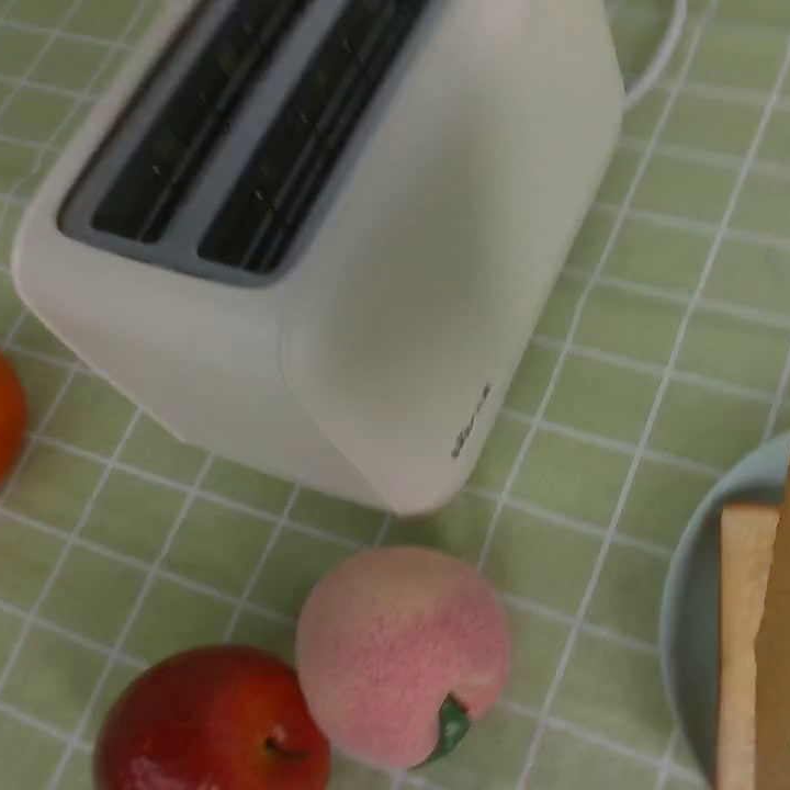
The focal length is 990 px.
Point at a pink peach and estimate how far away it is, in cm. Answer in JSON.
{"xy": [403, 629], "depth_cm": 34.3}
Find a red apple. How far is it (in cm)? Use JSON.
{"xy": [207, 728], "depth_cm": 34.5}
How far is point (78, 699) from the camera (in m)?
0.440
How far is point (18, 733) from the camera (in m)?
0.440
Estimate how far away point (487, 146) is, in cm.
33.8
